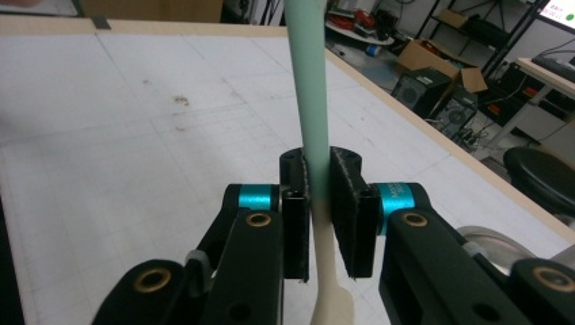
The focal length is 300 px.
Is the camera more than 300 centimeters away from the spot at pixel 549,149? no
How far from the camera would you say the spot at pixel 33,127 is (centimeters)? 26.2 centimeters
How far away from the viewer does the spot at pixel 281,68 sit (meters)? 0.501 meters
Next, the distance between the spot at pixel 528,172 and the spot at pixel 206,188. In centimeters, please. 110.8 centimeters
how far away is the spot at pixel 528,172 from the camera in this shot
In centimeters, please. 96.1 centimeters
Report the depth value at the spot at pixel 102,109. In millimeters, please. 304 millimeters
